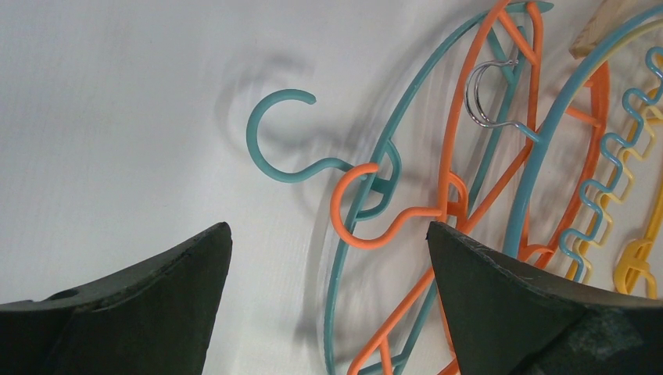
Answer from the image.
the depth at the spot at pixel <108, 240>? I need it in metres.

0.208 metres

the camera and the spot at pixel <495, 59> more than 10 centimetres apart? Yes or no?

yes

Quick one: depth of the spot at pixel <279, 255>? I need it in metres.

0.242 metres

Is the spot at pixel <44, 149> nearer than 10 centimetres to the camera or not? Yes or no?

no

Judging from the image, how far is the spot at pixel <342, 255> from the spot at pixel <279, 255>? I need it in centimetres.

4.5 centimetres

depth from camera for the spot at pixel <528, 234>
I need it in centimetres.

29.9 centimetres

